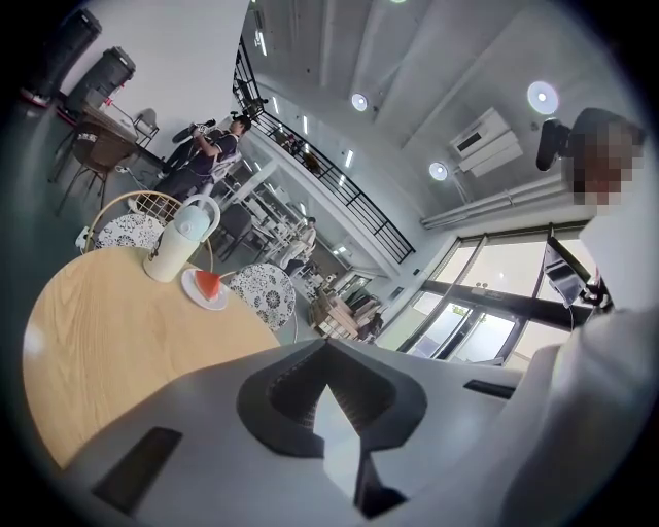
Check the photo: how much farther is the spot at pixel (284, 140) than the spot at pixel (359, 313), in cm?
Looks like 101 cm.

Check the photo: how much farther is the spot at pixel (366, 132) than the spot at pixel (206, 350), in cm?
Looks like 355 cm.

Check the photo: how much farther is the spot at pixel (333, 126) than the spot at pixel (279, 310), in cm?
Looks like 315 cm.

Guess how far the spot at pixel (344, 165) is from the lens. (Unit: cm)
It's about 471 cm away.

